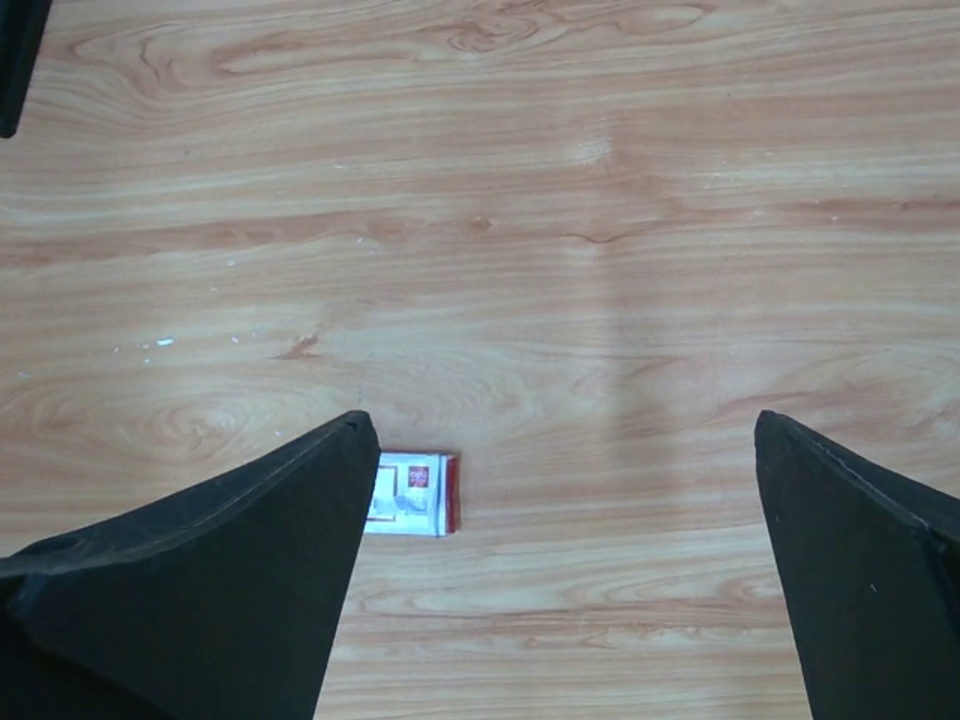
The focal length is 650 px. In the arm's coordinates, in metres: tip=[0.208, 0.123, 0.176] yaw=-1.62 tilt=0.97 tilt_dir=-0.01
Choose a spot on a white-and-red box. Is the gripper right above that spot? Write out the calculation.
White-and-red box: at (414, 509)
Spot straight below the gripper: (580, 423)
Error right in the picture: about -0.078 m
Error up in the picture: about -0.040 m
Picture right, in the arm's axes = (cos(yaw), sin(yaw)) = (cos(-1.62), sin(-1.62)) = (-0.049, -0.999)
Picture up, in the arm's axes = (-sin(yaw), cos(yaw)) = (0.999, -0.049)
Move = error right * picture right + error up * picture up = -0.078 * (-0.049, -0.999) + (-0.040) * (0.999, -0.049) = (-0.036, 0.080) m
New position = tip + move = (0.208, 0.123) + (-0.036, 0.080) = (0.172, 0.203) m
Distance to move = sqrt((-0.036)^2 + 0.080^2) = 0.088 m
Lined up (within 0.02 m)? 0.088 >= 0.02, so no
